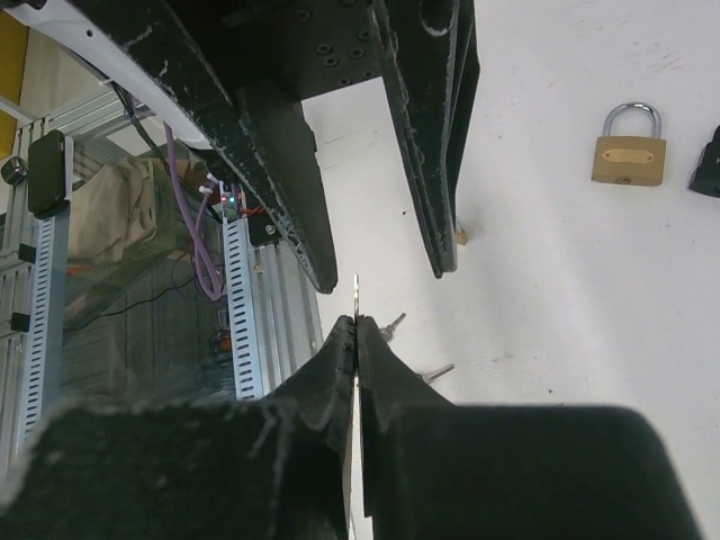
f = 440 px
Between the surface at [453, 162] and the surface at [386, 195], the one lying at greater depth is the surface at [386, 195].
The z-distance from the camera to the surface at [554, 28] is 56 cm.
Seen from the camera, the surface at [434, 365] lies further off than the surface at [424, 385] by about 39 cm.
